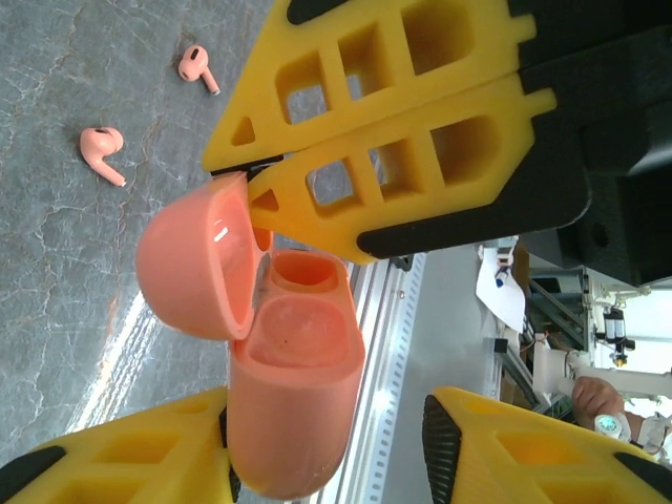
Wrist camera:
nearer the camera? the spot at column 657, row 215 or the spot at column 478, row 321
The spot at column 657, row 215
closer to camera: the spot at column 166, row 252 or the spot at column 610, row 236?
The spot at column 166, row 252
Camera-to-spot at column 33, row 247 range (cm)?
19.3 centimetres
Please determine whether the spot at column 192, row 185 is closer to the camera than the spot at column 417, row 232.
No
